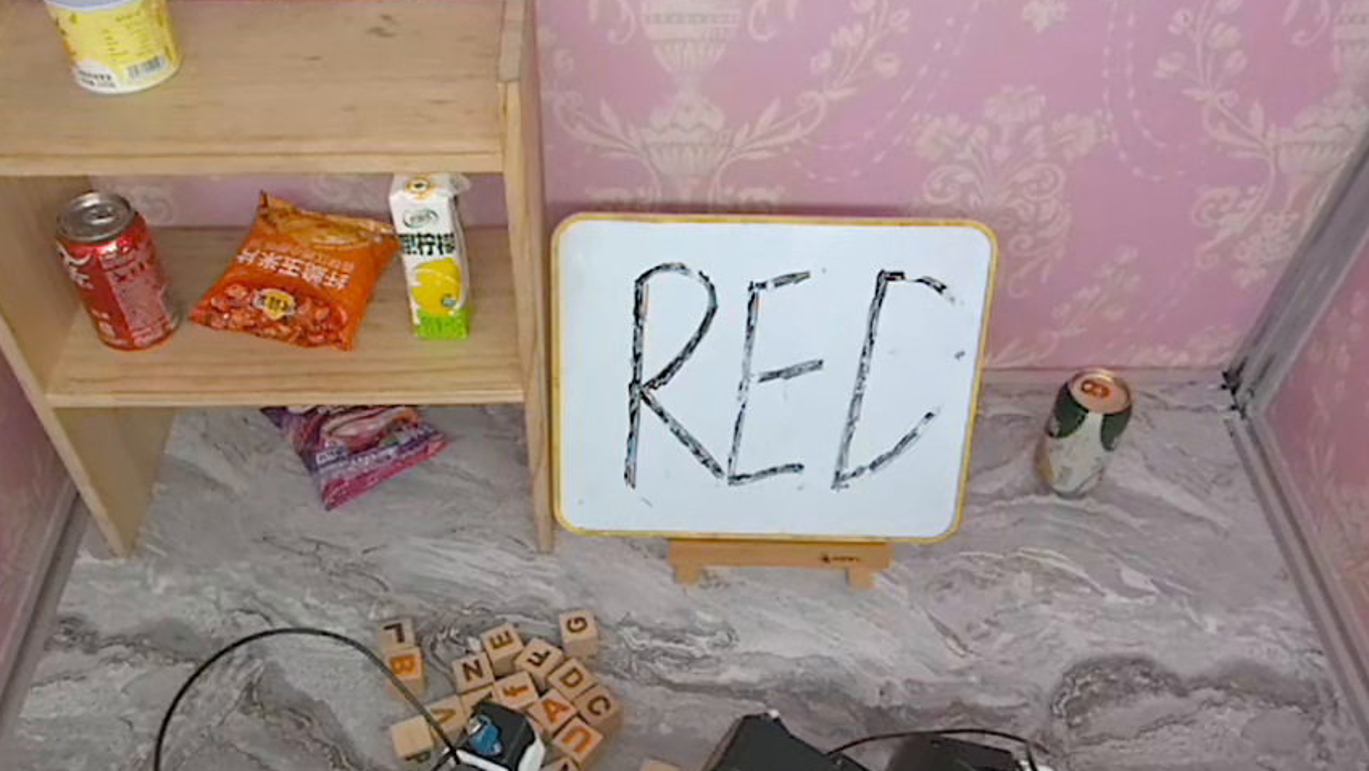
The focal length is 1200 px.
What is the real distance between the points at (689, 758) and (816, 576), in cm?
22.3
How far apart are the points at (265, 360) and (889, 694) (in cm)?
57.9
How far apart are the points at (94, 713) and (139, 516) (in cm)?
20.6
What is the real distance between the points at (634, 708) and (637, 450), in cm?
21.5
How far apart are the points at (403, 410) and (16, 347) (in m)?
0.37
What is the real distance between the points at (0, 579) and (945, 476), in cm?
84.6
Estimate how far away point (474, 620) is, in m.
1.05
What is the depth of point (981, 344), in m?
0.96
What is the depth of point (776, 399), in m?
0.99
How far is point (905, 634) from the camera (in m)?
1.04
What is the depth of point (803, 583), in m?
1.07
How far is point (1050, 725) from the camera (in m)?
0.98
